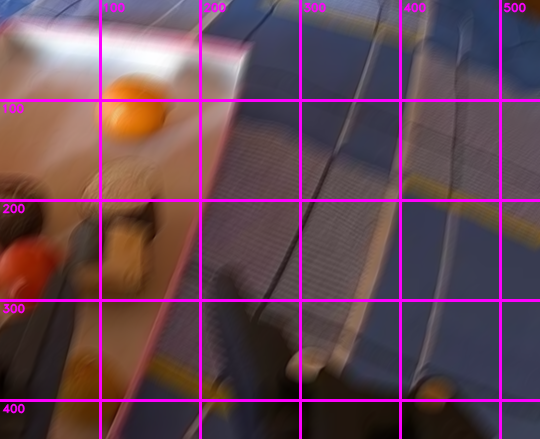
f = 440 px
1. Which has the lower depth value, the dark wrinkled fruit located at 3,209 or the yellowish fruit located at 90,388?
the yellowish fruit
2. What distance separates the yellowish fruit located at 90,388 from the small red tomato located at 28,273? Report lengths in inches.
2.2 inches
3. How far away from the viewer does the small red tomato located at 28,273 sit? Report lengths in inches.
6.2 inches
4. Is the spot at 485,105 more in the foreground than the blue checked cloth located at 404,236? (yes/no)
no
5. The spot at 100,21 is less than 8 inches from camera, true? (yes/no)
no
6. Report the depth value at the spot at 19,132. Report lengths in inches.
9.1 inches
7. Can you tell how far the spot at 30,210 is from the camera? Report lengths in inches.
7.0 inches
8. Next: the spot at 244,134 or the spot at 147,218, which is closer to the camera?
the spot at 147,218
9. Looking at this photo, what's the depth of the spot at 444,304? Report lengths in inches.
8.0 inches
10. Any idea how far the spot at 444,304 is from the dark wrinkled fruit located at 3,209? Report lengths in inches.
8.4 inches
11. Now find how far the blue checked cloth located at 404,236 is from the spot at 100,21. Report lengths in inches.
11.2 inches
